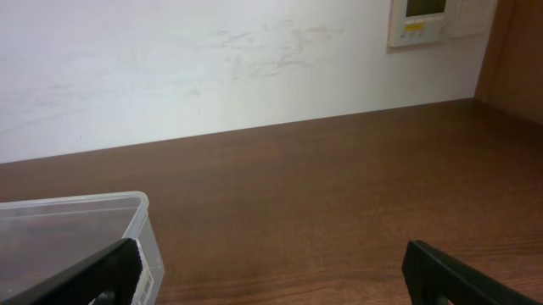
what's the side-to-side gap from the fingers to the container at [57, 230]
Answer in m.
Left 0.218 m
how far forward must the claw go to be level with the container at [57, 230]
Answer in m.
Approximately 0.147 m
